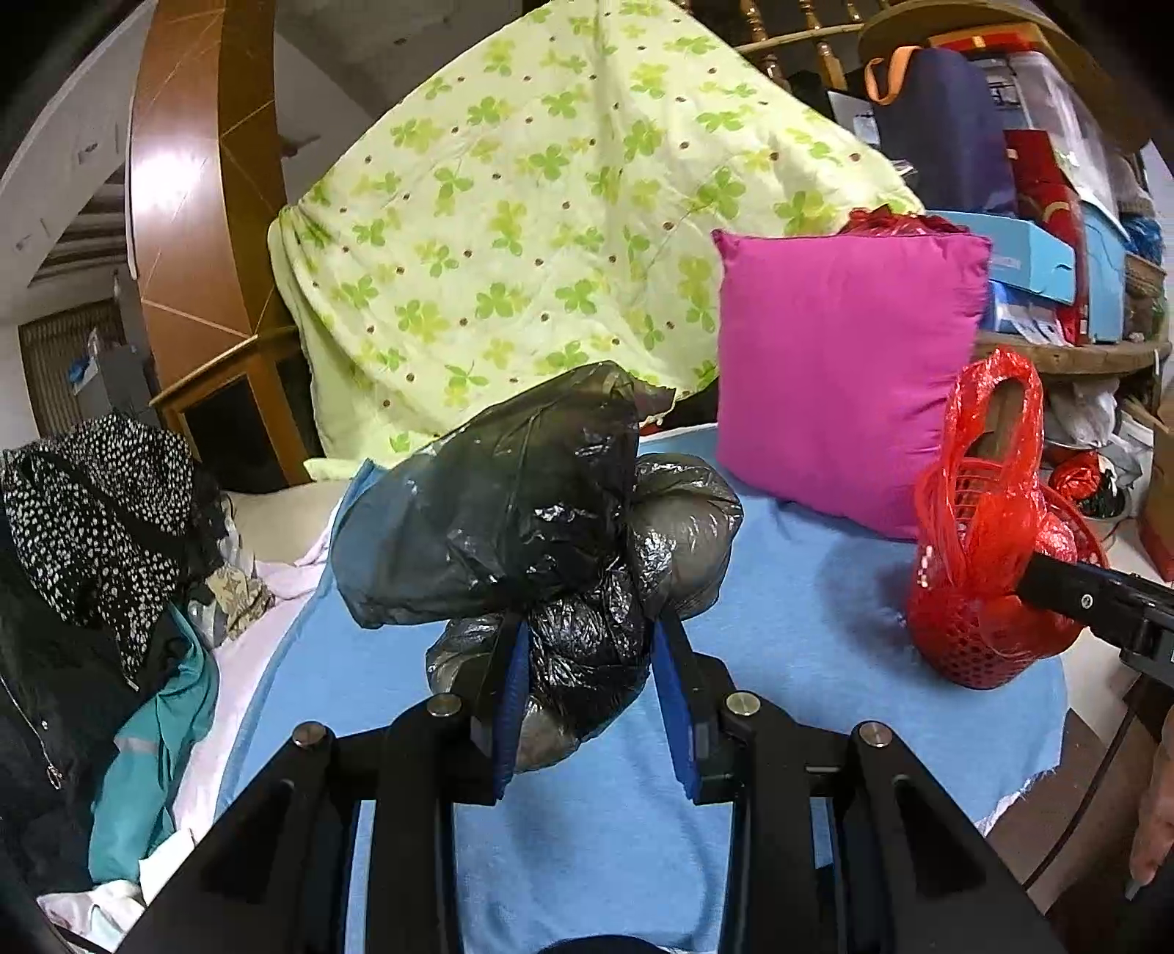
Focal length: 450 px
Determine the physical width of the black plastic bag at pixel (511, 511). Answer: 4.7 cm
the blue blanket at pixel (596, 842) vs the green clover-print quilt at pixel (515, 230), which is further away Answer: the green clover-print quilt
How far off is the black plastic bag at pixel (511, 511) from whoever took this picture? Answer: 9.7 cm
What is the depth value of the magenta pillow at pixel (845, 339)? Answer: 41.4 cm
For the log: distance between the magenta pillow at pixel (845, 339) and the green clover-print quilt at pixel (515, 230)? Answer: 85.7 cm
